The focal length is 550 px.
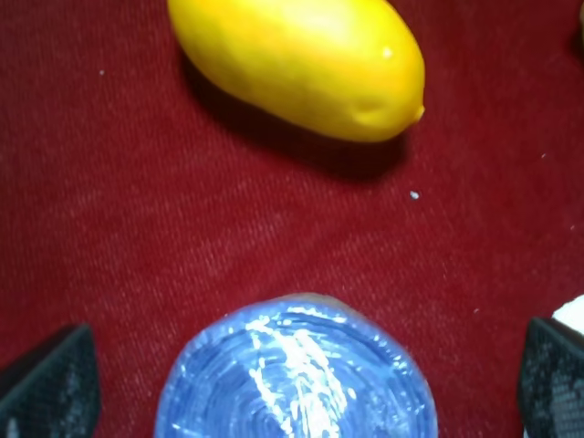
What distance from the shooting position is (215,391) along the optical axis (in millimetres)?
125

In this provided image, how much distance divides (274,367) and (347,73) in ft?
0.413

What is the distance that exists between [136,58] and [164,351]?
13.6 centimetres

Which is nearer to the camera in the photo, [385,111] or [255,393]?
[255,393]

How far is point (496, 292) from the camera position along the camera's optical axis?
24.7 cm

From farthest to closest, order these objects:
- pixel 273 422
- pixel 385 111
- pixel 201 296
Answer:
pixel 201 296 → pixel 385 111 → pixel 273 422

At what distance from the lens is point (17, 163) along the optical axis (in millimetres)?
252

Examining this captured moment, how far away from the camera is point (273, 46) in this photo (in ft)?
0.699

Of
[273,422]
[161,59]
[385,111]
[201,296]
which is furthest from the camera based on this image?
[161,59]

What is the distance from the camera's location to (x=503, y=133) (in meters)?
0.262

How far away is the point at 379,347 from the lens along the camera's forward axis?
0.419ft

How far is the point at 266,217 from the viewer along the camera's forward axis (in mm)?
251

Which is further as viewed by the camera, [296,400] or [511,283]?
[511,283]

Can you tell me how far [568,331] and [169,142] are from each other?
0.644 feet

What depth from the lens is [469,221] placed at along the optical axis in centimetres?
25.3

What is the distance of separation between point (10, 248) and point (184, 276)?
7.7 cm

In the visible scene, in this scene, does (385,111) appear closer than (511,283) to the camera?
Yes

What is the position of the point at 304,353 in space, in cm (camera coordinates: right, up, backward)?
(0.2, -3.0, -12.6)

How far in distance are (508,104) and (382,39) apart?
0.087 meters

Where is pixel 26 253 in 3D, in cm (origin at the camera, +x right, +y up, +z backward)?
(-11.6, -1.4, -24.5)

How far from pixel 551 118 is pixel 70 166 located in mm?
223

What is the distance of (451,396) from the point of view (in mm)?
239

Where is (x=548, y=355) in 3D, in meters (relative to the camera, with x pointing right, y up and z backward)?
(0.046, -0.025, -0.102)
